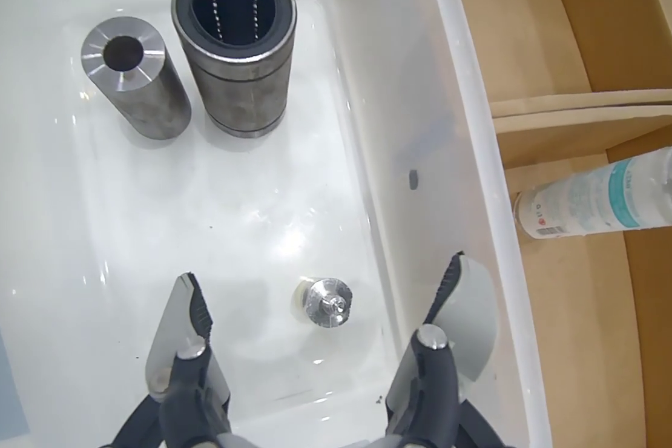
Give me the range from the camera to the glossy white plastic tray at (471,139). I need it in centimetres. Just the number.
10.3

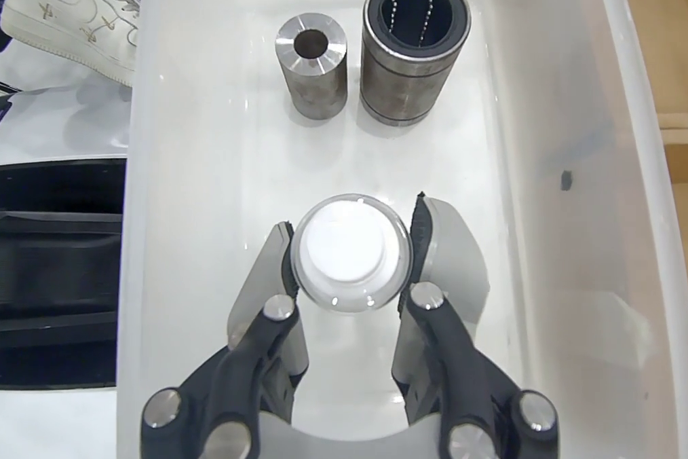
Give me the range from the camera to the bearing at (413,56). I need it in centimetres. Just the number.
14.8

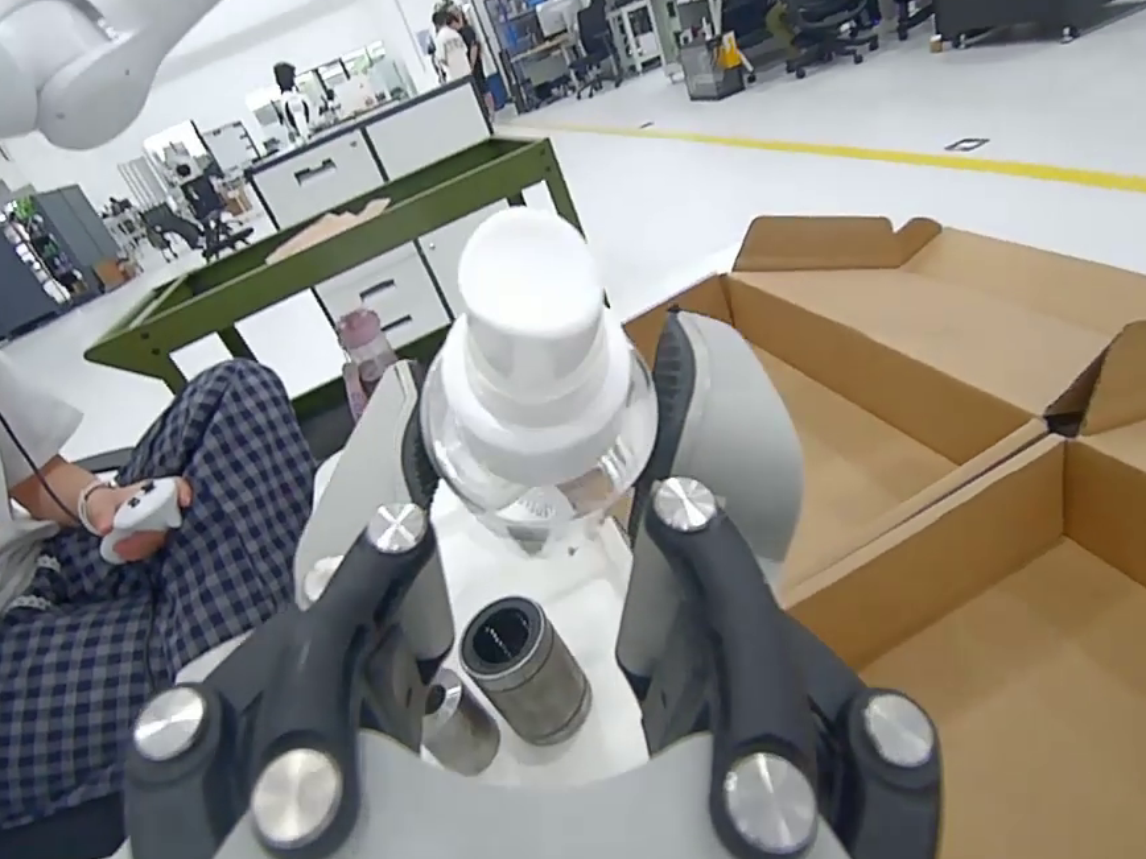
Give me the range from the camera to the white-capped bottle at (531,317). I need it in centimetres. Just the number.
8.1

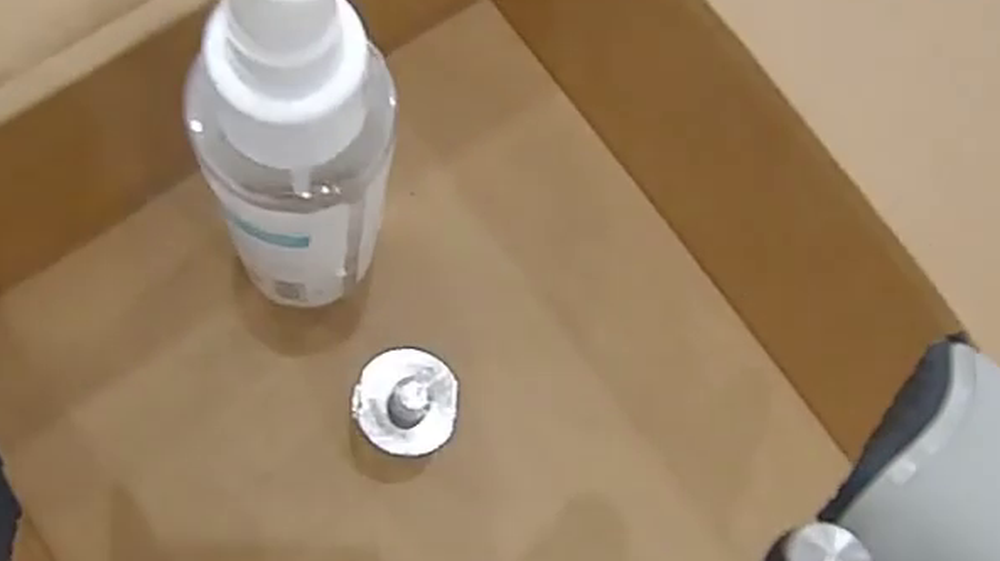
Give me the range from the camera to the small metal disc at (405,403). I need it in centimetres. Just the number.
18.7

